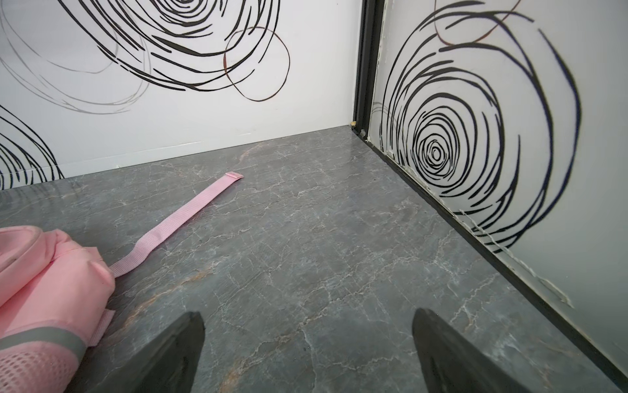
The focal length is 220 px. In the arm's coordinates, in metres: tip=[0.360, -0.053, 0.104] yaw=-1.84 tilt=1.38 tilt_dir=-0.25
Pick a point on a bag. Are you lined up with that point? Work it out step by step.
Bag: pixel (57, 283)
Going straight down, the gripper lands at: (315, 390)
Error right in the picture ≈ -0.201 m
Error up in the picture ≈ 0.056 m
Picture right, in the arm's axes = (cos(yaw), sin(yaw)) = (cos(-1.84), sin(-1.84)) = (-0.266, -0.964)
Picture up, in the arm's axes = (-sin(yaw), cos(yaw)) = (0.964, -0.266)
Move = error right × picture right + error up × picture up = -0.201 × (-0.266, -0.964) + 0.056 × (0.964, -0.266) = (0.107, 0.179) m
New position = tip + move = (0.360, -0.053) + (0.107, 0.179) = (0.467, 0.126) m
Distance to move = √(0.107² + 0.179²) = 0.209 m
Lined up (within 0.02 m)? 0.209 ≥ 0.02, so no
